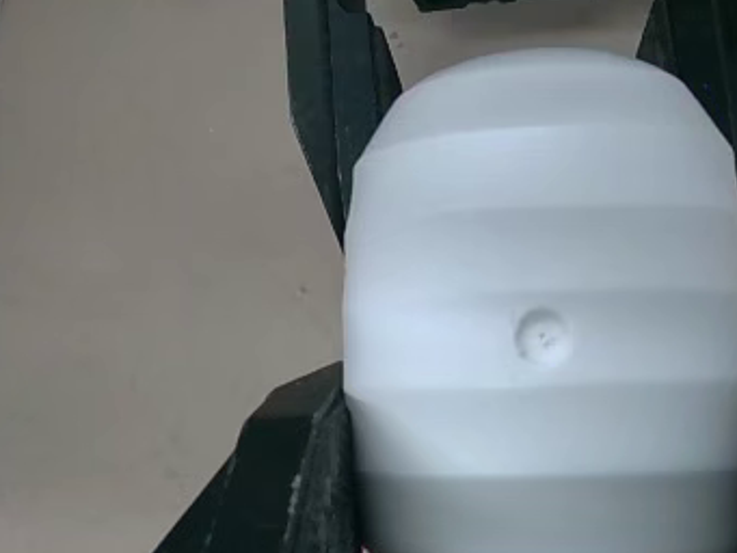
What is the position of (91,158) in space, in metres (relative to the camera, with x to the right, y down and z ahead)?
(-0.065, -0.028, 0.214)

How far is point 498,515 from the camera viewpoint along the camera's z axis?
7.7cm

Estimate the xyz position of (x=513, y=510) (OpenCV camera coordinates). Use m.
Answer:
(0.013, 0.021, 0.076)

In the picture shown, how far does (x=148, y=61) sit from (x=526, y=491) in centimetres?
17.2

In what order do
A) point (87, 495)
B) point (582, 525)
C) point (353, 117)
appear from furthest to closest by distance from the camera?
point (87, 495) > point (353, 117) > point (582, 525)

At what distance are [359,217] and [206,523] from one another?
40 mm

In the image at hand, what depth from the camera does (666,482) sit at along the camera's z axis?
0.075 metres

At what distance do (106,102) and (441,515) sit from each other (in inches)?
6.56

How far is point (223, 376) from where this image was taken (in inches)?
7.64

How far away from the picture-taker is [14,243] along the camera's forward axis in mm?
213

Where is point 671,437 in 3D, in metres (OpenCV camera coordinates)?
(0.028, 0.015, 0.075)

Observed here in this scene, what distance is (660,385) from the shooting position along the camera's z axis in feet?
0.248

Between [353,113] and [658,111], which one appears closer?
[658,111]

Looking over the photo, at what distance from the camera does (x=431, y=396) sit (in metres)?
0.081

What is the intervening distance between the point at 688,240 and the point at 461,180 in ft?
0.075

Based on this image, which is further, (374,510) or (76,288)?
(76,288)

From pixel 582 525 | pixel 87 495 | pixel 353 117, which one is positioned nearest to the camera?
pixel 582 525

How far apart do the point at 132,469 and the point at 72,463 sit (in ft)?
0.047

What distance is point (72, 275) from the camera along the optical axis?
207 mm

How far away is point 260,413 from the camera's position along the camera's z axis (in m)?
0.081

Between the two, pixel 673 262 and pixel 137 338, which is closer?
pixel 673 262

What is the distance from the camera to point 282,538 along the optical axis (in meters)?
0.067

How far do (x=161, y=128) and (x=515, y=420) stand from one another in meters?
0.156
